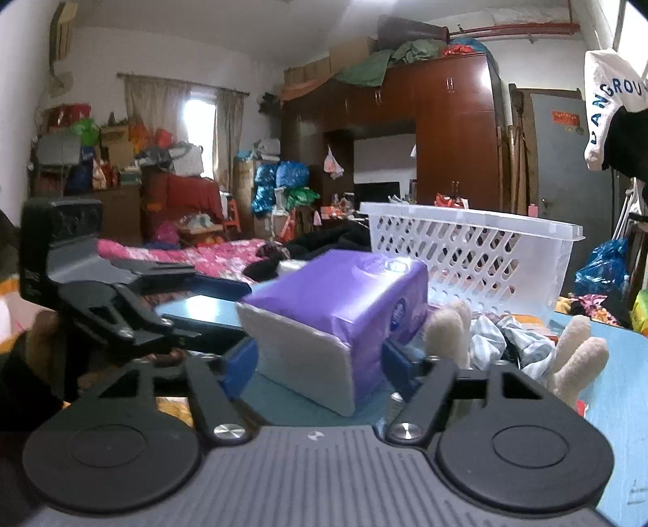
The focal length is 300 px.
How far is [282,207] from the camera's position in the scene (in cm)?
322.0

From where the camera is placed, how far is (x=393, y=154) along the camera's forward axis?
308.0 centimetres

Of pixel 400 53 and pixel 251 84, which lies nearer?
pixel 400 53

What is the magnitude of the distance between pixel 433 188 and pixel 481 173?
0.463 metres

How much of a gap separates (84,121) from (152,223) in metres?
1.299

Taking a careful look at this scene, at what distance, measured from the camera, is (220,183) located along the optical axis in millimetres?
3429

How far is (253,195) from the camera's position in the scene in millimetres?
3437

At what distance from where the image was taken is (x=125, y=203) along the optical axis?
7.731 ft

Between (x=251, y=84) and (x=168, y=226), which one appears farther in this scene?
(x=251, y=84)

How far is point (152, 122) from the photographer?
2.689 meters

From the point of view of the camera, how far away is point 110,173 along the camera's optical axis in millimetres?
2234

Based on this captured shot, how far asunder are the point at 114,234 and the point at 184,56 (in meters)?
2.348

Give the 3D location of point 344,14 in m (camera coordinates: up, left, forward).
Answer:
(2.899, -0.260, 2.465)

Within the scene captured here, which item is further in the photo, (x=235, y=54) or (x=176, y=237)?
(x=235, y=54)

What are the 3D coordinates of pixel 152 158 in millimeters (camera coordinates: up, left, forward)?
(1124, 1663, 2492)

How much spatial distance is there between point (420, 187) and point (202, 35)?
126.72 inches

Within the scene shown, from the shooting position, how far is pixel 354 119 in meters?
2.844

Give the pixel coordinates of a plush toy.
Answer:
(567, 356)
